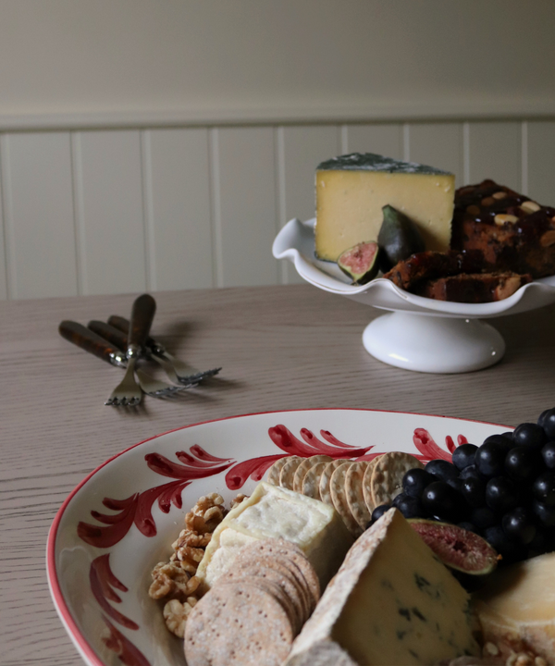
| the seeded cracker at (x=238, y=628) breadth | 5.7 centimetres |
| required jaw opening for the wedge of blue-rinded cheese at (x=388, y=605) | 9.1 centimetres |
| point-to-point distance the seeded cracker at (x=238, y=628)–the halved fig at (x=457, y=547) | 13.9 centimetres |
| the single black grape at (x=441, y=500) breadth | 2.1 centimetres |
| measured depth of the halved fig at (x=457, y=547) | 60.2 centimetres |
